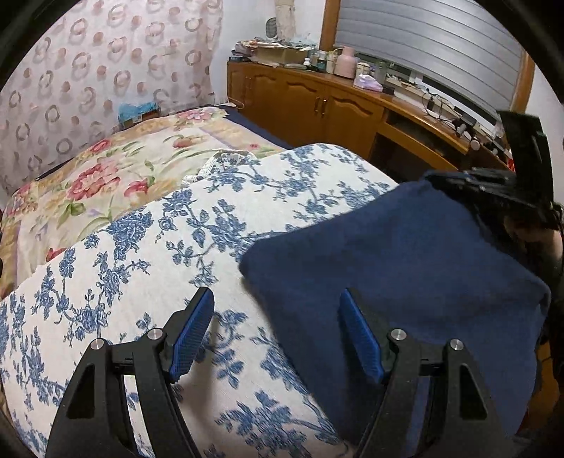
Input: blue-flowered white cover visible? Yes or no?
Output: Yes
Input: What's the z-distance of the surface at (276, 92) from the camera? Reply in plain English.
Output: Roughly 128.9cm.
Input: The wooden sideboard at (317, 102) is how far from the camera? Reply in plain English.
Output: Estimated at 110.8cm.
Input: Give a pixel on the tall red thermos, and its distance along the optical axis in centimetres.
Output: The camera can't see the tall red thermos from here.
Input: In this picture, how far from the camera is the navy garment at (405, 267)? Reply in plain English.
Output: It's roughly 14.8cm from the lens.
